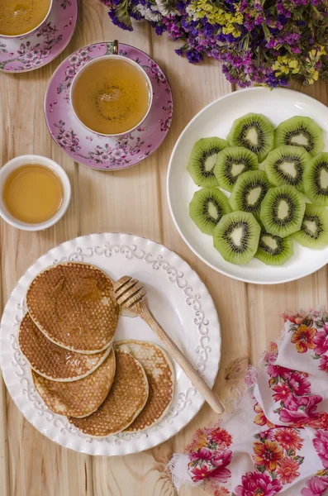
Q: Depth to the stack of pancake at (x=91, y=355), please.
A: In this image, the depth of the stack of pancake at (x=91, y=355) is roughly 82.2 centimetres.
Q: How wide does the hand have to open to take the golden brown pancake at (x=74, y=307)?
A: To grasp the golden brown pancake at (x=74, y=307), the gripper must open about 10.1 centimetres.
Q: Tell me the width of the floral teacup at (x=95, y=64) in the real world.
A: Side to side, the width of the floral teacup at (x=95, y=64) is about 9.4 centimetres.
